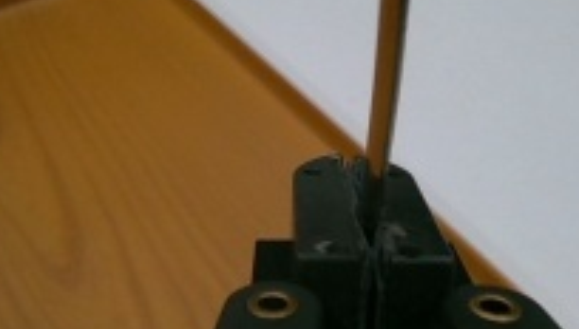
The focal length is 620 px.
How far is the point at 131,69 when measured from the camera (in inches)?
13.98

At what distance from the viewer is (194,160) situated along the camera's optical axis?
311 millimetres

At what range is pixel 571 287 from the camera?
27.1cm

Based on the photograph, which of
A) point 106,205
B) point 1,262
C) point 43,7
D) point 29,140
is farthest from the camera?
point 43,7

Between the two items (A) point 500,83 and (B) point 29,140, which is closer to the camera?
(B) point 29,140

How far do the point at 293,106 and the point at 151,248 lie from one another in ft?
0.357

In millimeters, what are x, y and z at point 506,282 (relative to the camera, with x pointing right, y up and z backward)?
(90, -49, -257)

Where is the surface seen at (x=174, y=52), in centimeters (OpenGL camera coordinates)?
(-6.8, 6.7, -36.5)

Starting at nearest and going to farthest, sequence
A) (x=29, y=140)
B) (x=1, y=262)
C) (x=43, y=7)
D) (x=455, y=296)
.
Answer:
(x=455, y=296), (x=1, y=262), (x=29, y=140), (x=43, y=7)

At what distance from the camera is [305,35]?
382mm

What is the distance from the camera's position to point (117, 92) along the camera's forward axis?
34.2 cm

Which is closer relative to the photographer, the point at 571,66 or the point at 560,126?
the point at 560,126

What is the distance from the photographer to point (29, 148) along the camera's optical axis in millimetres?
314

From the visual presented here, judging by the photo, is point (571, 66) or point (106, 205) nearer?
point (106, 205)

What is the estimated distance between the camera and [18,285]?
264mm

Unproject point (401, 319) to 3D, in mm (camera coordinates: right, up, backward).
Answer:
(14, -19, -77)

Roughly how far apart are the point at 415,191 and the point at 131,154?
240 mm

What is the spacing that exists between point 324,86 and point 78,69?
143 millimetres

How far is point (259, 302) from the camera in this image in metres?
0.072

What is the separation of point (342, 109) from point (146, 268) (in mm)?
138

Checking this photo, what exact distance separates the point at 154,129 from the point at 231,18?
0.349ft

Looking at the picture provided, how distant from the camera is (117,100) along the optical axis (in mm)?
338

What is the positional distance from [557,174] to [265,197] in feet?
0.488
